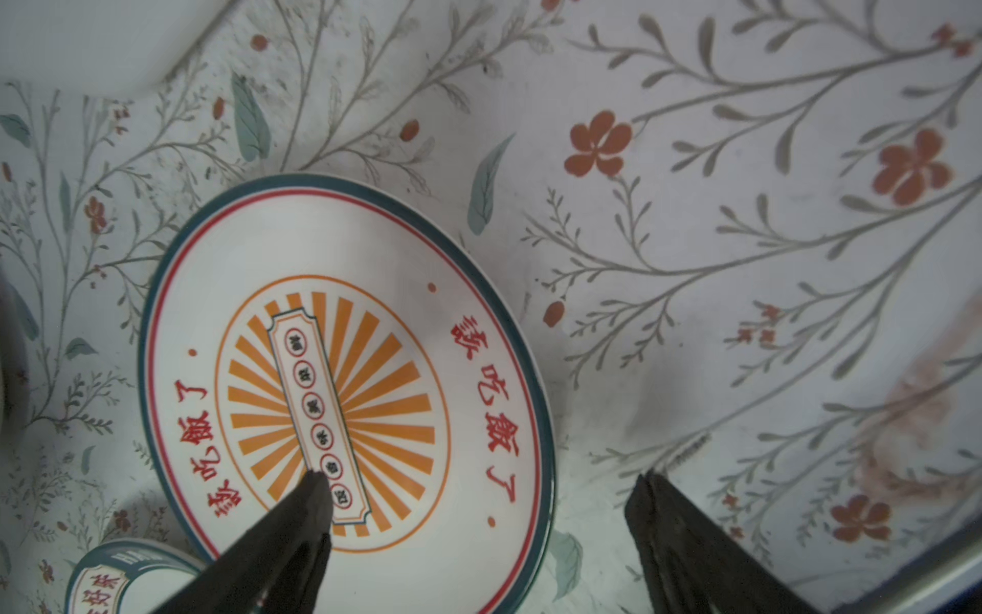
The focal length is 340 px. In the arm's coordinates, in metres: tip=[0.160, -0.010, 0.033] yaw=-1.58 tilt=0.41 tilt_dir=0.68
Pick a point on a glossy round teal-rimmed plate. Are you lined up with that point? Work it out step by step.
Glossy round teal-rimmed plate: pixel (335, 352)
Spot straight below the gripper: (508, 444)
Gap right in the picture ~ -0.071 m
Gap up in the picture ~ 0.024 m
Picture right, in the arm's axes = (cos(yaw), sin(yaw)) = (cos(-1.58), sin(-1.58)) = (-0.009, -1.000)
Picture up, in the arm's axes = (-sin(yaw), cos(yaw)) = (1.000, -0.009)
Move = gap right * picture right + gap up * picture up = -0.071 * (-0.009, -1.000) + 0.024 * (1.000, -0.009) = (0.025, 0.071) m
Goal = tip + move = (0.160, -0.010) + (0.025, 0.071) = (0.185, 0.061) m
Length of the move = sqrt(0.025**2 + 0.071**2) = 0.075 m
Lined up (within 0.02 m)? 0.075 >= 0.02, so no
